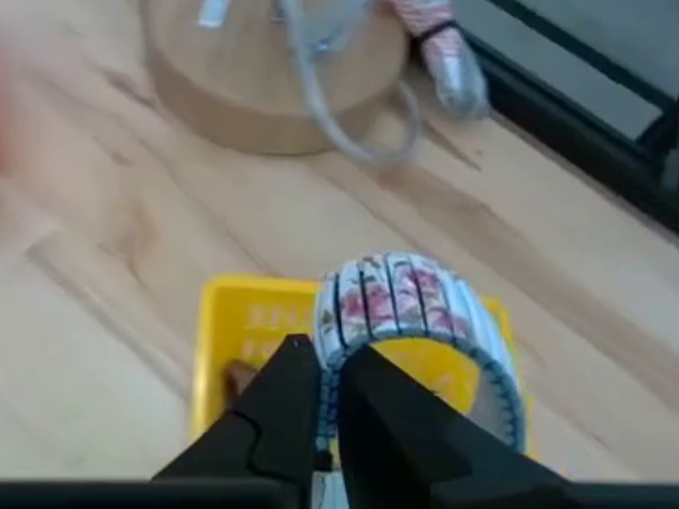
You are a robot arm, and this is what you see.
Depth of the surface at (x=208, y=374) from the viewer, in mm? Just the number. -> 189
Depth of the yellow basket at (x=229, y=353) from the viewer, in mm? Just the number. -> 217
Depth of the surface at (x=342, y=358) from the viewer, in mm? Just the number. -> 95
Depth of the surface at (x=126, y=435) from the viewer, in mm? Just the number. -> 227
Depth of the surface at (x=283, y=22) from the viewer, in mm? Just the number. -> 309
